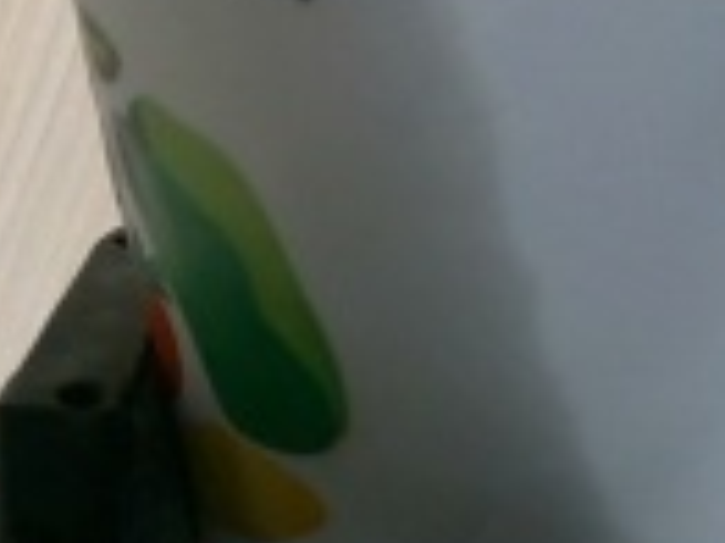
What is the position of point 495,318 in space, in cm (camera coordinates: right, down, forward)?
(0.7, 0.2, 6.0)

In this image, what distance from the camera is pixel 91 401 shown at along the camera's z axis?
79mm

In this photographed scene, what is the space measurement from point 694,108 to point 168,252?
1.32 inches

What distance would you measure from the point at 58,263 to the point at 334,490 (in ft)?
0.946

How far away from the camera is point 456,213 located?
0.058 meters

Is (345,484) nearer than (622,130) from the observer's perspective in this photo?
No

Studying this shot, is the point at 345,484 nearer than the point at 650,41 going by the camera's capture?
No

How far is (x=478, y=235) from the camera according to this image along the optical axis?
58 mm

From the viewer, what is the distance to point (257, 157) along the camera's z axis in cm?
6.1

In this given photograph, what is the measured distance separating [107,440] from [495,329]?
28 millimetres

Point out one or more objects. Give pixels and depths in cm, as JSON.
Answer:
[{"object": "bag", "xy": [644, 119], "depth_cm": 5.2}]

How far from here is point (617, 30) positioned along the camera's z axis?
5.0 cm

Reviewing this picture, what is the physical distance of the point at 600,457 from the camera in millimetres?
64

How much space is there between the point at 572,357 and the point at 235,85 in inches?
0.85

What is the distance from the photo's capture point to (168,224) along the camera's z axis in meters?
0.070

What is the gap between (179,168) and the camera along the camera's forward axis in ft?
0.215

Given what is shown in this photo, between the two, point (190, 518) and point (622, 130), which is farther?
point (190, 518)

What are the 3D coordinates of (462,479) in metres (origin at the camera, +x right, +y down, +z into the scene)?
(0.006, 0.012, 0.068)
